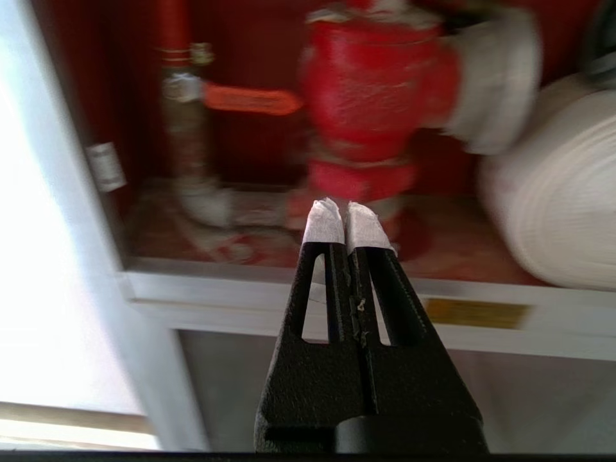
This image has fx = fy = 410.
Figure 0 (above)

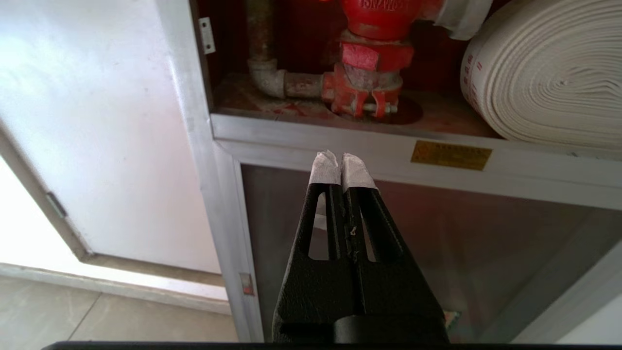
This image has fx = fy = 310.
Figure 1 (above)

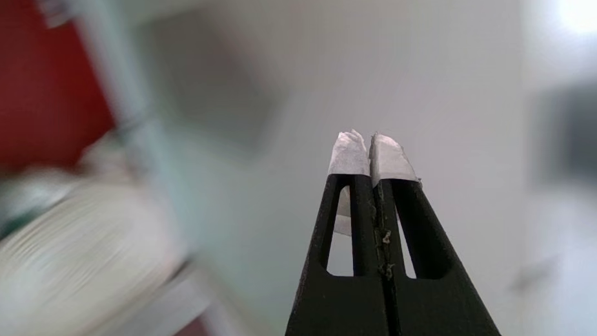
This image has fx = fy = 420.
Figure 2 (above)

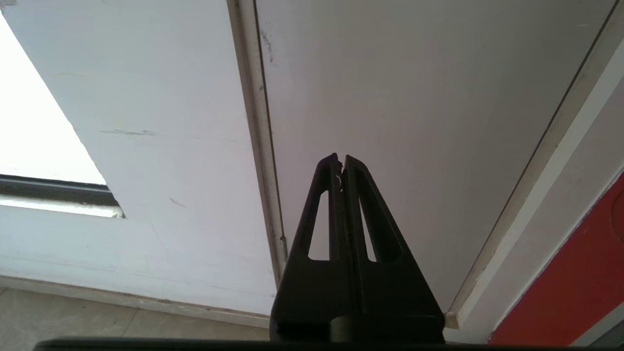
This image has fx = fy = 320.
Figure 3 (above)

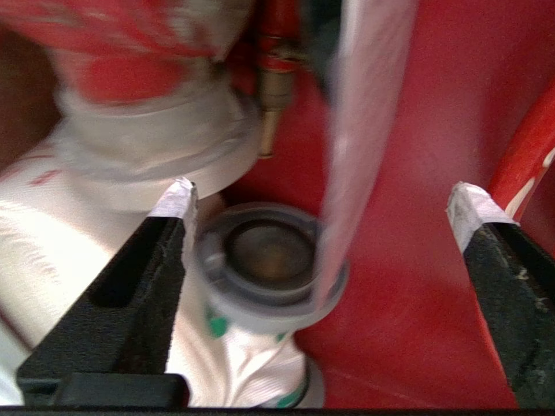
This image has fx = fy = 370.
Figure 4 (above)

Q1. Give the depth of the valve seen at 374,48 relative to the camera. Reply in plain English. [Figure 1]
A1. From where the picture was taken, the valve seen at 374,48 is about 0.374 m away.

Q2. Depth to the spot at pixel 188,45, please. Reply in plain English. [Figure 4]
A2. Along the camera's viewing axis, the spot at pixel 188,45 is 0.149 m out.

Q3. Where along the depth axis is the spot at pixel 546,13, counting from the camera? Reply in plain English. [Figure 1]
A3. The spot at pixel 546,13 sits 0.328 m from the camera.

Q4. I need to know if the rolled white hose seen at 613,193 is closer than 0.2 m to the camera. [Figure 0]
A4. No

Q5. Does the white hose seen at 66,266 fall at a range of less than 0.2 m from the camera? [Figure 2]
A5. No

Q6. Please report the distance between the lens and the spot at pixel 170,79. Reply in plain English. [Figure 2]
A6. Measured from the camera, the spot at pixel 170,79 is 0.535 m away.

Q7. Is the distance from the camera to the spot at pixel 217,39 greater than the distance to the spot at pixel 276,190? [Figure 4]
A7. No

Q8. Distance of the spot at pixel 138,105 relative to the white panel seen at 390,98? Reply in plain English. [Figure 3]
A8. distance from the white panel seen at 390,98 to the spot at pixel 138,105 is roughly 0.479 m

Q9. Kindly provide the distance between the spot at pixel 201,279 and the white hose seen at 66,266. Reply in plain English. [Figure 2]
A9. The straight-line distance between the spot at pixel 201,279 and the white hose seen at 66,266 is 0.193 m.

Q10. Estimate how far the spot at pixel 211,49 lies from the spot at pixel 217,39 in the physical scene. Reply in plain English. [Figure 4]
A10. The segment joining the spot at pixel 217,39 and the spot at pixel 211,49 has a length of 0.006 m.

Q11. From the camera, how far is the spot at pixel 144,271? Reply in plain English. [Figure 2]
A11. In camera coordinates, the spot at pixel 144,271 has a depth of 0.671 m.

